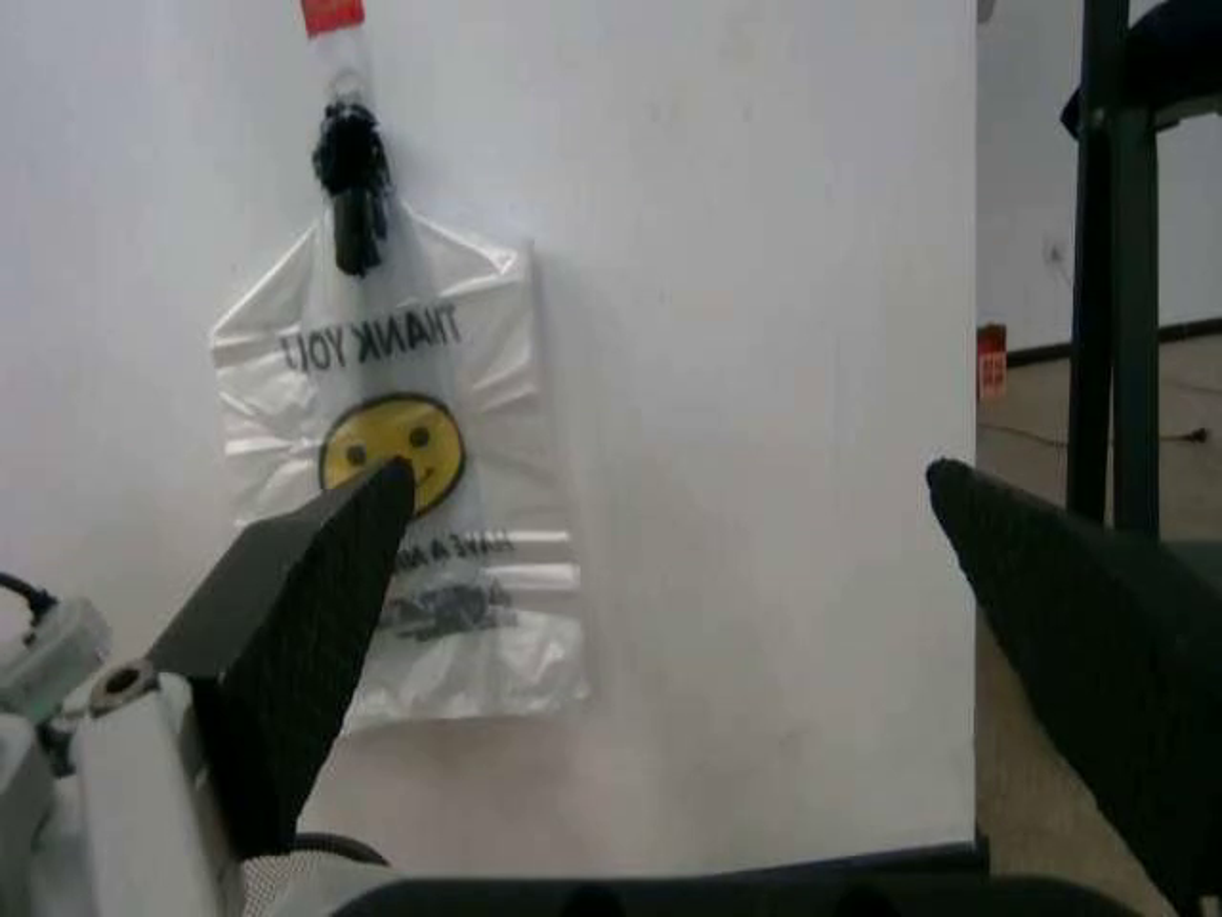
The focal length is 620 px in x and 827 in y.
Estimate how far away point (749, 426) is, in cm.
57.7
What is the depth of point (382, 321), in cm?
53.9
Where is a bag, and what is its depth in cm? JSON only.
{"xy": [409, 362], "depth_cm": 54.1}
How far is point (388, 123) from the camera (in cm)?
55.0
